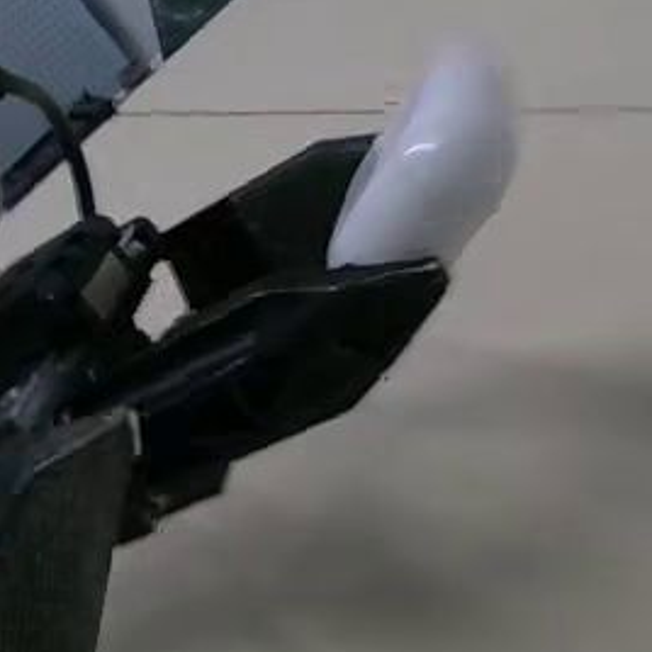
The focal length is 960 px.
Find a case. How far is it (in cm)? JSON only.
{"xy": [429, 161], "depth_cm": 16.3}
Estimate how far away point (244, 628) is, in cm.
27.3
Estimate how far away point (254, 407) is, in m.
0.171
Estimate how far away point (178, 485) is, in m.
0.197
